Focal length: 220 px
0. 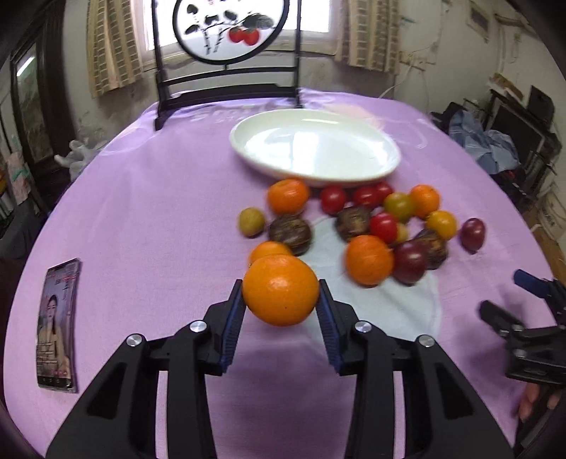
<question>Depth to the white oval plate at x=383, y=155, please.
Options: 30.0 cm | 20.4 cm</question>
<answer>30.0 cm</answer>
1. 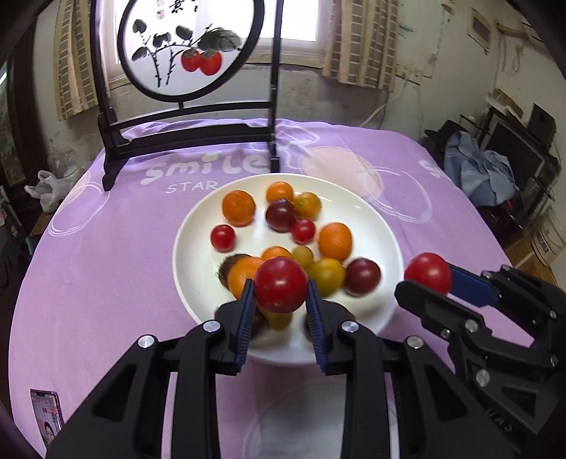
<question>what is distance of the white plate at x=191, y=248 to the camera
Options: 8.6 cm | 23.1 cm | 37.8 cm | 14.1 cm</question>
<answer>23.1 cm</answer>
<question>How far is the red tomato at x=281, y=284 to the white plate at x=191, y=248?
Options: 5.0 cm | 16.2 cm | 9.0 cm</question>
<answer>16.2 cm</answer>
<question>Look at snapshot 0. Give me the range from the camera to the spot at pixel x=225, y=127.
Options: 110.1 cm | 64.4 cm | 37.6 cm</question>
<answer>37.6 cm</answer>
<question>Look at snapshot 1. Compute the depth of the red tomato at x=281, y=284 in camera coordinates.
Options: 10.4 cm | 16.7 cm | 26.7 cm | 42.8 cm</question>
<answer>10.4 cm</answer>
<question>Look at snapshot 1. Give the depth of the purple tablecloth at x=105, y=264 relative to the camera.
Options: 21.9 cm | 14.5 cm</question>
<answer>21.9 cm</answer>
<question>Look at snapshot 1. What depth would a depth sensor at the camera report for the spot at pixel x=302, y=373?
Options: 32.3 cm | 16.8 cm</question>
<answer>16.8 cm</answer>
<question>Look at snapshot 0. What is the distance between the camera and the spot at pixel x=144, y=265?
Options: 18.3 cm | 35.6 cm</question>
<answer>18.3 cm</answer>
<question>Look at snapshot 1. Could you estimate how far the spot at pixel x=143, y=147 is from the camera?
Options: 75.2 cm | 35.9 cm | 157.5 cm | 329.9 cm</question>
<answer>35.9 cm</answer>
